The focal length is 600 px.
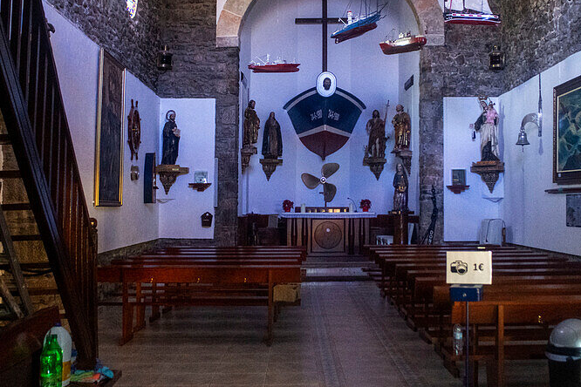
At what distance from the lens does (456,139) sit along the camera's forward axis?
1209 cm

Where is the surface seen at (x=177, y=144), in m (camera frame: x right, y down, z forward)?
(-2.25, -0.99, 12.05)

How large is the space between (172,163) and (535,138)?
685 centimetres

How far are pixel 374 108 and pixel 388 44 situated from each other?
536 centimetres

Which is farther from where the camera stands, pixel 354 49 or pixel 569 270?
pixel 354 49

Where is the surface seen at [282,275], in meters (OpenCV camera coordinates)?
(-0.08, 0.80, 5.87)

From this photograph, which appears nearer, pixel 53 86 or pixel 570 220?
pixel 53 86

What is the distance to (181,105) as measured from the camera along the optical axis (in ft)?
40.6

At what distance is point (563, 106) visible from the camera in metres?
8.85

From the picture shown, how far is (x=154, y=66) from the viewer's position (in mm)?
12047

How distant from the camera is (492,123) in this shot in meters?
11.5

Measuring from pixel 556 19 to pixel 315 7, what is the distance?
8467 mm

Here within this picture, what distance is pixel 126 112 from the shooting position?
32.9 ft

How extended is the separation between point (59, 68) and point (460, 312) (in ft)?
18.7

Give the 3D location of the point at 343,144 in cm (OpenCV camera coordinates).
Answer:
(141, -132, 1578)

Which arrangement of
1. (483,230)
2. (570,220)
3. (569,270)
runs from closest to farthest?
(569,270), (570,220), (483,230)

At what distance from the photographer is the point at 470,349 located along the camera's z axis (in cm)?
467

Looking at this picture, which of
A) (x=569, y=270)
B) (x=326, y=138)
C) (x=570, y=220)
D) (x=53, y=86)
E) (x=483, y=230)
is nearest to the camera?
(x=53, y=86)

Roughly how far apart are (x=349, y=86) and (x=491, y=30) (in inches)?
207

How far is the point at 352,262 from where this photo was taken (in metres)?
11.6

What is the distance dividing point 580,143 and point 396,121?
593 cm

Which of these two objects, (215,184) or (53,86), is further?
(215,184)

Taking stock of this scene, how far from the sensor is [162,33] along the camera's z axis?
1233cm
